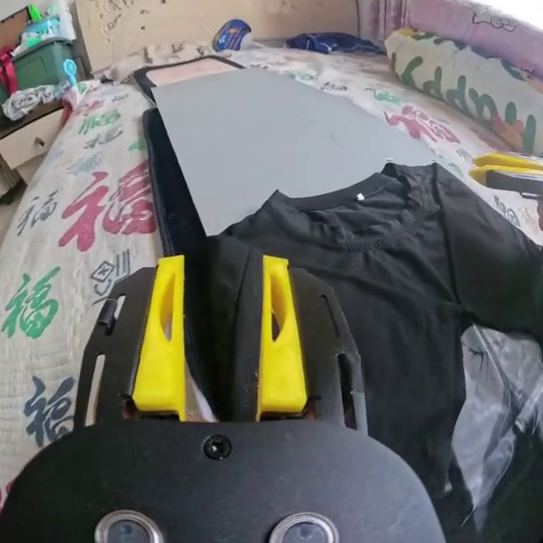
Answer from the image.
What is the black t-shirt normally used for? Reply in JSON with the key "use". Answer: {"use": "wearing on the upper body"}
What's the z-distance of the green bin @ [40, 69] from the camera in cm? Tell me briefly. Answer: I'd estimate 111.7 centimetres.
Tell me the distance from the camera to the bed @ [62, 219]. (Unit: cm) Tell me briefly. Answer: Roughly 53.1 centimetres.
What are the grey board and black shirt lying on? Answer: A bed with a patterned cover
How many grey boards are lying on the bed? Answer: There is one grey board on the bed.
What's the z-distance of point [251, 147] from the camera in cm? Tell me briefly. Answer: 66.8 centimetres, roughly.
